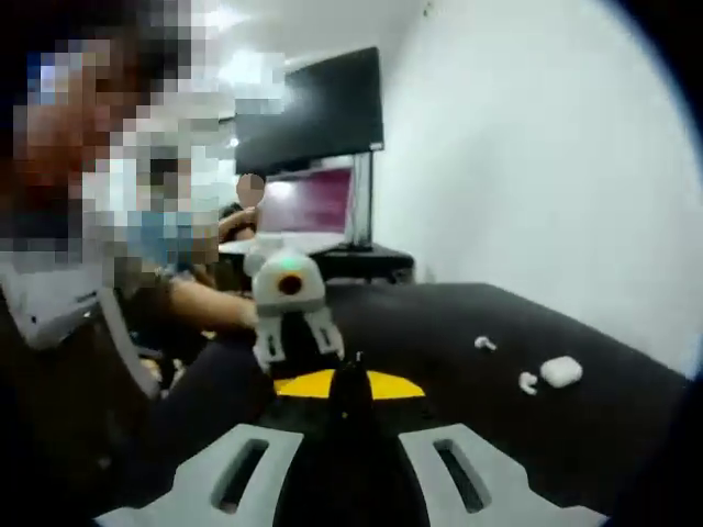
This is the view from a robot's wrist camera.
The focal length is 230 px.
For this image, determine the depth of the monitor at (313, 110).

60.1 centimetres.

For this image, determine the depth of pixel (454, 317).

40.0 centimetres.

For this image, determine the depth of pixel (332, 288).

61.1 centimetres.

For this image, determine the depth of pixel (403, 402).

7.6 centimetres.

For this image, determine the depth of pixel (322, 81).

56.3 centimetres.

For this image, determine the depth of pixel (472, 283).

66.9 centimetres.

